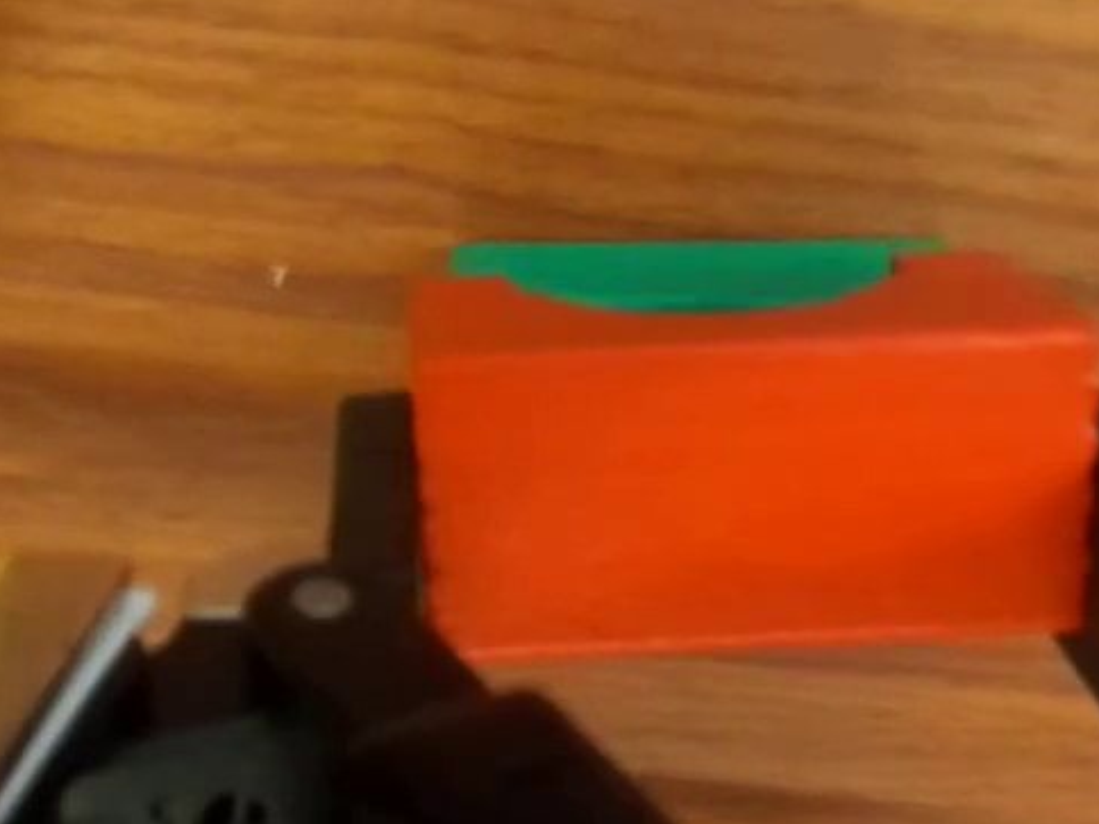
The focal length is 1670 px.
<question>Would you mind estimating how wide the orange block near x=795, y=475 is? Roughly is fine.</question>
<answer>3 centimeters</answer>
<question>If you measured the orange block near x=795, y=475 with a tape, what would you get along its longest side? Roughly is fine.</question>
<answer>6 centimeters</answer>
